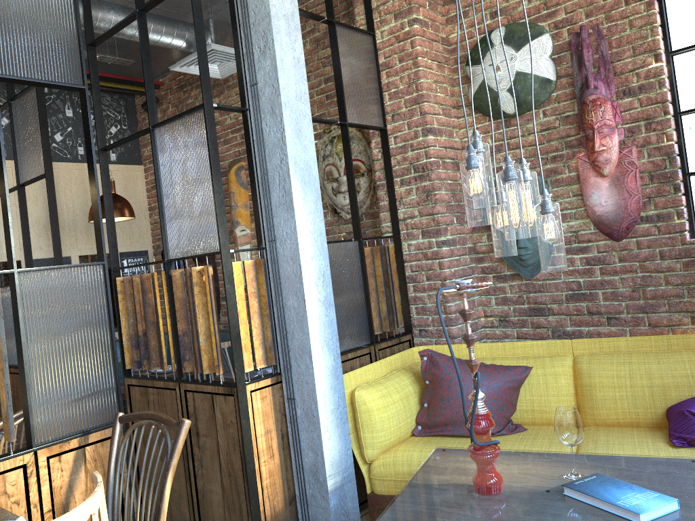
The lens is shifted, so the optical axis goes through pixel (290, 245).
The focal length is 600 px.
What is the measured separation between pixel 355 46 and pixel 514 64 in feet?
2.98

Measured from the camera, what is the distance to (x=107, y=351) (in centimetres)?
222

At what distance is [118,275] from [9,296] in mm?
1546

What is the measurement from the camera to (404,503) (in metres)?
1.97

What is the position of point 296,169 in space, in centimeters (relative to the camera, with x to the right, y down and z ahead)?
(3, -34, 271)

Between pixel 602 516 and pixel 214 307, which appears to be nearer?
pixel 602 516

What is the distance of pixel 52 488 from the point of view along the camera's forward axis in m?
2.01

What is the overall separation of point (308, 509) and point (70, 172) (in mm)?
4063

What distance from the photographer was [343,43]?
3.47m

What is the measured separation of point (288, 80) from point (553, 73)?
1.55 m

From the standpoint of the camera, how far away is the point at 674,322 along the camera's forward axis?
9.83 feet

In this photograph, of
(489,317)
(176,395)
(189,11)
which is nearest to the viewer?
(176,395)

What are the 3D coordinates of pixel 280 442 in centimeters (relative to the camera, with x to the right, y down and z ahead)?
(-4, 92, 278)

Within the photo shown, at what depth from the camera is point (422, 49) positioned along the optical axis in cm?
351

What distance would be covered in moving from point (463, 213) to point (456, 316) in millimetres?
651

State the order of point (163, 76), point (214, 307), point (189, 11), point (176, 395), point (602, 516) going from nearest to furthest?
1. point (602, 516)
2. point (214, 307)
3. point (176, 395)
4. point (189, 11)
5. point (163, 76)

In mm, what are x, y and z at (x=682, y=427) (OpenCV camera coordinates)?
(1636, 759, 2494)

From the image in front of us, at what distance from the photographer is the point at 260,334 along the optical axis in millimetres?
2771

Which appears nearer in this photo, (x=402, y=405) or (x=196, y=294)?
(x=196, y=294)

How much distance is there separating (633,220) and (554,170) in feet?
1.61

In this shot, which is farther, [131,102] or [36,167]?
[131,102]

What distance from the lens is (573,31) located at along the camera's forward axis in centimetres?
324

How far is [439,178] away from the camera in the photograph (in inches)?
138
